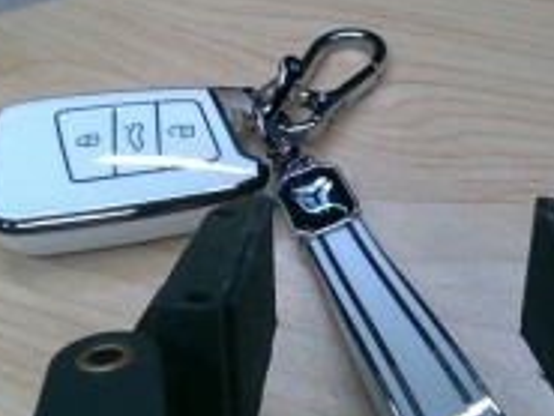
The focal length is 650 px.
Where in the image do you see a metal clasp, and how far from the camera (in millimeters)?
[330, 67], 183 millimeters

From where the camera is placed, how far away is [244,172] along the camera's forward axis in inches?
5.84

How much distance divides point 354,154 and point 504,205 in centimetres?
4.0

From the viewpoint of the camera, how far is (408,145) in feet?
0.543

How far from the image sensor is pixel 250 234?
9.0cm

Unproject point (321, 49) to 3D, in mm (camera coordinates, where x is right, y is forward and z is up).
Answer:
(13, 183, 44)

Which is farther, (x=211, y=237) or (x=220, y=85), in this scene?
(x=220, y=85)

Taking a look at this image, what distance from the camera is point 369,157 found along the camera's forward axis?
0.542ft

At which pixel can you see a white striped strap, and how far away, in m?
[411, 375], 0.117 m

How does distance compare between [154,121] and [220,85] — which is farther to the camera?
[220,85]

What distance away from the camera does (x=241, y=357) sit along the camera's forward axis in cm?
7.6

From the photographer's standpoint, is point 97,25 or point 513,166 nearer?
point 513,166

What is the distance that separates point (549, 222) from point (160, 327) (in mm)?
55

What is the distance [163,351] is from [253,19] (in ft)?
0.474

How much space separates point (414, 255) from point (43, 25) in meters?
0.136

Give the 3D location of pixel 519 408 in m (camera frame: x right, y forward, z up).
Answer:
(0.049, 0.127, -0.041)

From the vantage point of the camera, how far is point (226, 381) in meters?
0.074

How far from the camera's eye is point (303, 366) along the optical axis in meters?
0.138

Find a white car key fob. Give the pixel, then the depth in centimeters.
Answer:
[112,172], 15.1 centimeters

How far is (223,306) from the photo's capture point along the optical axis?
0.073 metres
